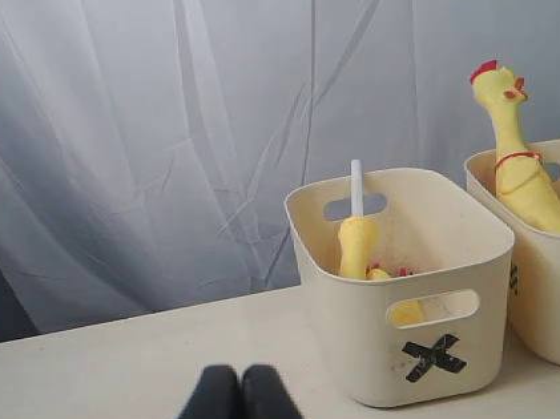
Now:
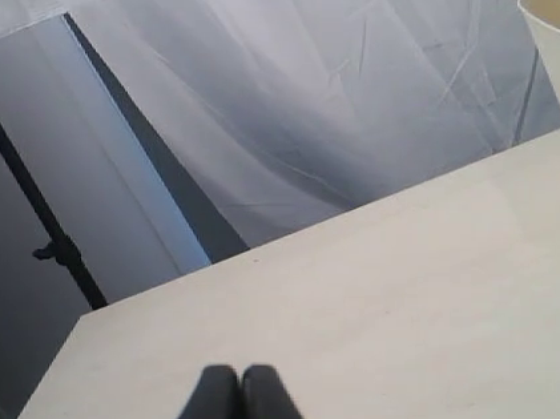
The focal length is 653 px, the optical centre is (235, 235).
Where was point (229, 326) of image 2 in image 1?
[6, 414]
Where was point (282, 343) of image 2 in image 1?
out of view
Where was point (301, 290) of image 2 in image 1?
[78, 389]
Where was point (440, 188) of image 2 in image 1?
[207, 315]
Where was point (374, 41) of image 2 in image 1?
[177, 174]
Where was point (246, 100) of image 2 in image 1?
[56, 189]
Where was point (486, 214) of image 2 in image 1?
[235, 351]
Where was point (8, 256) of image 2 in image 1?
out of view
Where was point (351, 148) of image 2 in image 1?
[141, 251]
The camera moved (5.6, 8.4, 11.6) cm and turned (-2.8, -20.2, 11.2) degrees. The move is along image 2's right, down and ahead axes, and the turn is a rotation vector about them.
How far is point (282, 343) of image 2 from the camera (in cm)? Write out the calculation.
Same point in image 1: out of view, so can't triangulate
Depth by eye ≈ 53.9 cm
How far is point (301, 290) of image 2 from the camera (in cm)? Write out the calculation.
Same point in image 1: (78, 389)
Lens distortion: small
Corrected for the turn = (78, 389) rotated by (2.8, 20.2, -11.2) degrees = (340, 358)
Disparity in y = 358 - 290 = 68 px
Pixels from centre = 358 - 235 = 123 px
Depth = (focal length · move down - pixels from centre · move ahead) / disparity = (653 · 8.4 - 123 · 11.6) / 68 = (5485.2 - 1426.8) / 68 = 4058.4 / 68 = 59.7 cm
